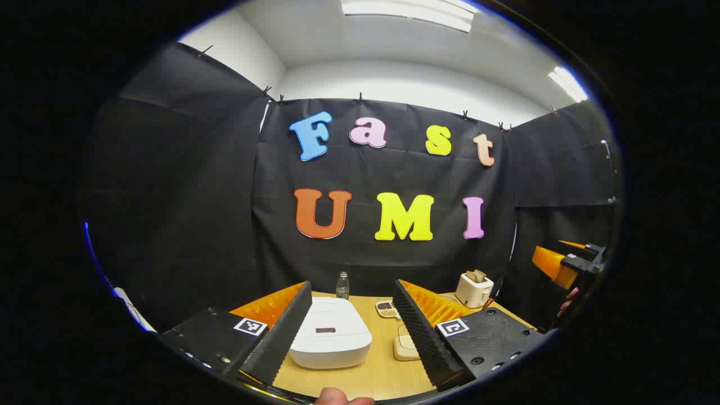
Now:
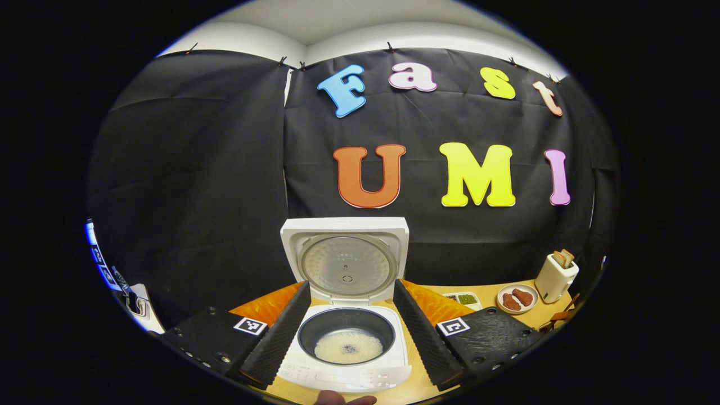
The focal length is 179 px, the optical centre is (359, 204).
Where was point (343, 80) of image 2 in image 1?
[312, 125]
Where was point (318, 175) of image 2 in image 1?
[279, 208]
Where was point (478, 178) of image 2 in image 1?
[404, 219]
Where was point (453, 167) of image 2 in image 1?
[385, 212]
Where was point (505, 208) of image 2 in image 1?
[424, 241]
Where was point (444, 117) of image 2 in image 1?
[385, 171]
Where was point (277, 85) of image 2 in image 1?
[256, 117]
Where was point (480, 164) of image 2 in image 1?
[406, 210]
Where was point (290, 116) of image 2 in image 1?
[261, 150]
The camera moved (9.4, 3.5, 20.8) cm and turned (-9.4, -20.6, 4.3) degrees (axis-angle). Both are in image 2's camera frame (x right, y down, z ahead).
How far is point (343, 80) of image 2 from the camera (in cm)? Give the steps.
Same point in image 1: (312, 125)
Lens distortion: too large to triangulate
Estimated depth ~ 69.9 cm
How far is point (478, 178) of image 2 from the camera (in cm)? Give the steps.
Same point in image 1: (404, 219)
Lens distortion: too large to triangulate
Estimated depth ~ 58.8 cm
